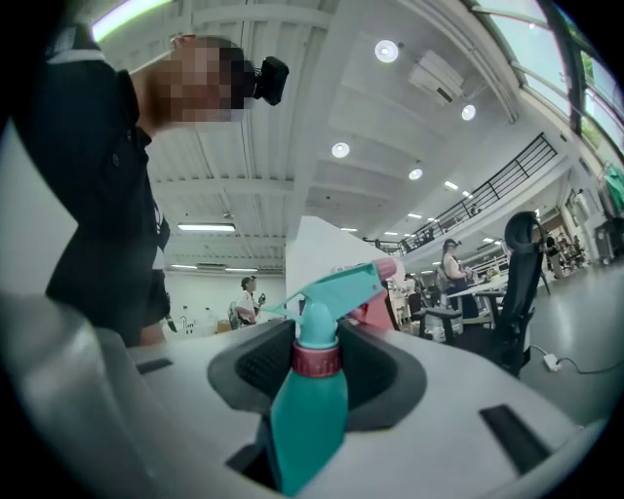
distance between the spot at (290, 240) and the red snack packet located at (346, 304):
not in the image
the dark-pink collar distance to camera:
0.3 feet
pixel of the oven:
oven not found
